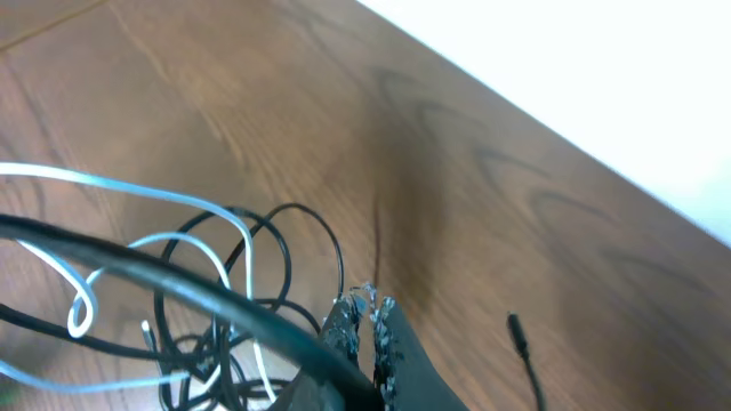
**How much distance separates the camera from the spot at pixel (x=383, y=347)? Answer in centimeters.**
7.7 centimeters, roughly.

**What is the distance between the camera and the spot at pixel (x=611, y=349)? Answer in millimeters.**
The depth is 377 millimeters.

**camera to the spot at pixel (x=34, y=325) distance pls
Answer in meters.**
The camera is 0.424 meters from the spot at pixel (x=34, y=325).

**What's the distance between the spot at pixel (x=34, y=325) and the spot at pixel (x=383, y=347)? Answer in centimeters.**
The distance is about 52.8 centimeters.

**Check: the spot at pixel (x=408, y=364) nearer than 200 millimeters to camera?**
yep

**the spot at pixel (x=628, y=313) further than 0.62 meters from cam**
nope

